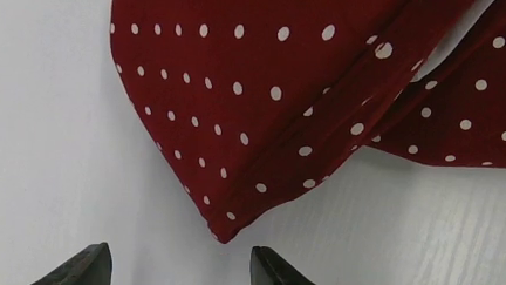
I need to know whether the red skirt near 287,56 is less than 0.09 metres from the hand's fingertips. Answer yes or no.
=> yes
